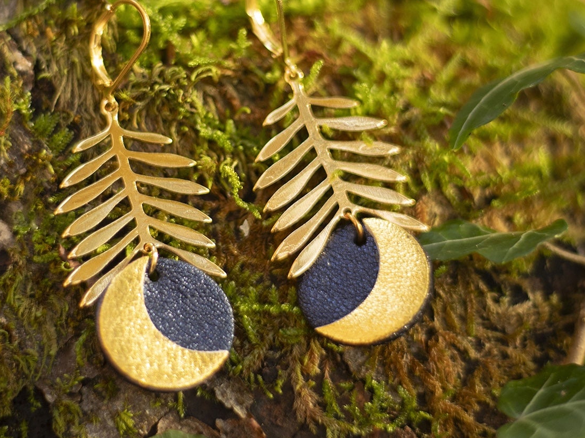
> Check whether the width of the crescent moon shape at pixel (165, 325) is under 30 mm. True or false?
true
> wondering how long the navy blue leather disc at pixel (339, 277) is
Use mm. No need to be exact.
16 mm
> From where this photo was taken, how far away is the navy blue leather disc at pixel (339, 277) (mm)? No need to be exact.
127 mm
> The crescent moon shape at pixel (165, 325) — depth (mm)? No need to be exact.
120 mm
